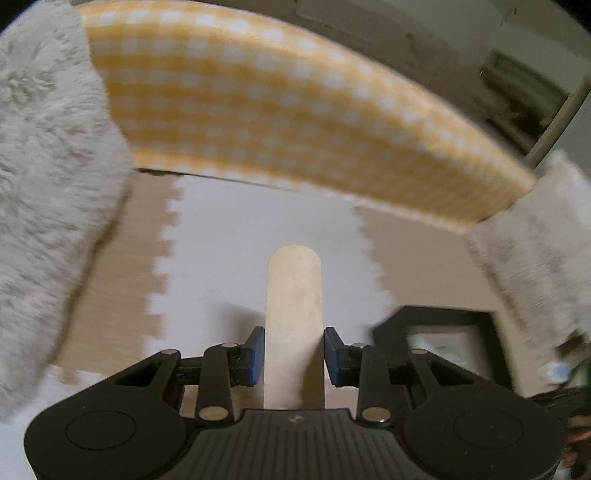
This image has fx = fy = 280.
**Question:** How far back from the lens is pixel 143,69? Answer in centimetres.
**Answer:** 21.5 centimetres

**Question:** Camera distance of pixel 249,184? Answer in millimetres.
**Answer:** 407 millimetres

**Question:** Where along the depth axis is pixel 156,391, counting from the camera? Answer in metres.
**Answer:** 0.067 metres

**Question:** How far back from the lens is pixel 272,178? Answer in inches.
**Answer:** 16.3 inches

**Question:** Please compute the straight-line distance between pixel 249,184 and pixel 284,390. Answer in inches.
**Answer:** 13.5 inches

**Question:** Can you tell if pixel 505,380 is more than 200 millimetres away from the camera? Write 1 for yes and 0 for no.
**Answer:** 1

